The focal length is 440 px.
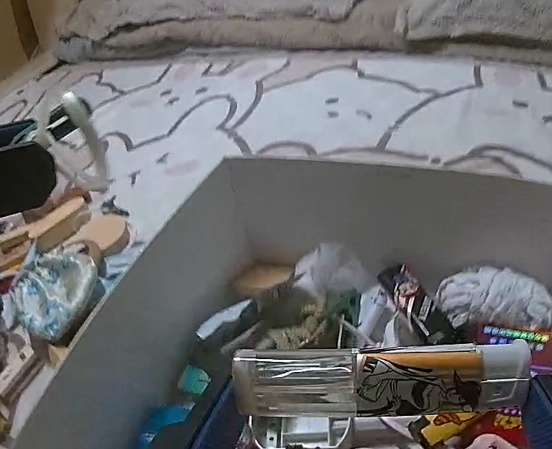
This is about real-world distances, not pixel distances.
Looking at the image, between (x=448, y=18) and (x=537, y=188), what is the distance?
0.585m

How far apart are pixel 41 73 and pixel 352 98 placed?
36.46 inches

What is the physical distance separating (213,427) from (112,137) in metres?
0.698

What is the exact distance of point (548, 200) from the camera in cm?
24.6

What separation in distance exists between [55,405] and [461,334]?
10.21 inches

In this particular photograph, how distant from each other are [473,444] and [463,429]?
19mm

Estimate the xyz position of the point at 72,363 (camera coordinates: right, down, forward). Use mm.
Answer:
(-115, 70, 216)

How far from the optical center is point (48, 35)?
4.001 ft

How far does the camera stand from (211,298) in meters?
0.340

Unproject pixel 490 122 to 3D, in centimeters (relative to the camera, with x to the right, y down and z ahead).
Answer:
(26.9, -13.7, 51.5)

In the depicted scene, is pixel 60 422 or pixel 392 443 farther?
pixel 392 443

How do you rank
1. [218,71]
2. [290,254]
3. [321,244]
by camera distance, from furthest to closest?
[218,71], [290,254], [321,244]

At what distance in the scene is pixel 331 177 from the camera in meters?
0.312

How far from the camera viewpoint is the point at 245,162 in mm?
335

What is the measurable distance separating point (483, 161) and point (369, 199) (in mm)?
226

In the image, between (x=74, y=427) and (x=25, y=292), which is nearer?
(x=74, y=427)

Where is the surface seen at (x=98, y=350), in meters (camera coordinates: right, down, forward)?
(-0.105, 0.068, 0.234)

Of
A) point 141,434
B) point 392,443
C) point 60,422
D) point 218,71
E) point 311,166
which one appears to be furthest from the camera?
point 218,71

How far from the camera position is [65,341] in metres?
0.355

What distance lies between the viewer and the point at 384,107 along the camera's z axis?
1.935 ft

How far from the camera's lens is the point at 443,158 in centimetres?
47.3

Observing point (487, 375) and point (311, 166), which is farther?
point (311, 166)

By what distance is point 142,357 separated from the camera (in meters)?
0.270
